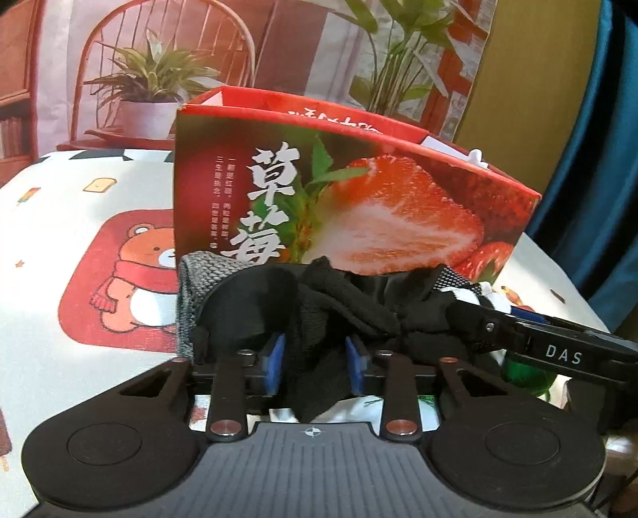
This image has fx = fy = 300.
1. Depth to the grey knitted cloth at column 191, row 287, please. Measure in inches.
7.0 in
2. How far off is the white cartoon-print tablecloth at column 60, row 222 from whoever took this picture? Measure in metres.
0.242 m
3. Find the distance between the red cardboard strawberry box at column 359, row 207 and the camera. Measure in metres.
0.201 m
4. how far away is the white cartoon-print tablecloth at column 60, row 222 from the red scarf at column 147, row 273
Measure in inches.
6.1 in
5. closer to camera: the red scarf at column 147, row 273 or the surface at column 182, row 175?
the surface at column 182, row 175
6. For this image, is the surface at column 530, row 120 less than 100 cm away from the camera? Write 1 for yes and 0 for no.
1
